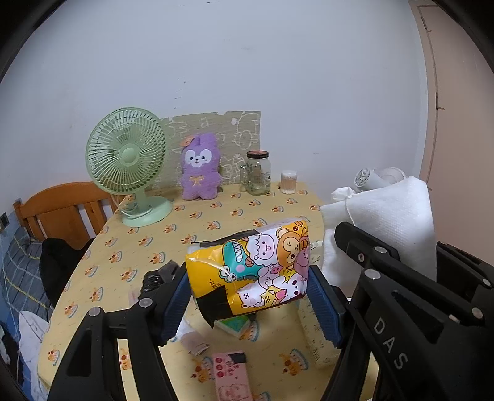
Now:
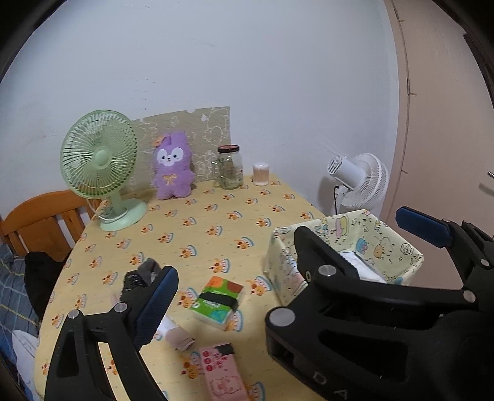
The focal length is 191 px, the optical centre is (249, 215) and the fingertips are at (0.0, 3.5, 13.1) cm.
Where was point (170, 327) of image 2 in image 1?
[186, 331]
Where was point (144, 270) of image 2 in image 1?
[166, 273]
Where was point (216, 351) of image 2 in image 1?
[229, 358]
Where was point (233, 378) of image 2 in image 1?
[242, 386]
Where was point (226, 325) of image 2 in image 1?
[241, 334]
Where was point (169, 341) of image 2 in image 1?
[184, 344]
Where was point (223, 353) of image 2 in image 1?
[236, 361]
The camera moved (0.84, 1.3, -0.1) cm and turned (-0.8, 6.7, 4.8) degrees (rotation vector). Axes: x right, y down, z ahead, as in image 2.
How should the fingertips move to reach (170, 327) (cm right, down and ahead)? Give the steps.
Same point in image 1: (186, 331)
Lens distortion: too large to triangulate
Estimated depth ≈ 21.2 cm
Right of the camera ≈ -10.8 cm
Down from the camera ≈ 15.3 cm
From the fingertips = (right, down, depth) − fingertips = (-10.8, 15.3, 21.2) − (0.0, 3.5, 13.1) = (-10.8, 11.8, 8.1) cm
If I closed now, would that point be between the fingertips? no
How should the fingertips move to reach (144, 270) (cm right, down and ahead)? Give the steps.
Same point in image 1: (166, 273)
Lens distortion: too large to triangulate
Estimated depth ≈ 25.6 cm
Right of the camera ≈ -16.3 cm
Down from the camera ≈ 8.6 cm
From the fingertips = (right, down, depth) − fingertips = (-16.3, 8.6, 25.6) − (0.0, 3.5, 13.1) = (-16.3, 5.1, 12.5) cm
If I closed now, would that point be between the fingertips? no
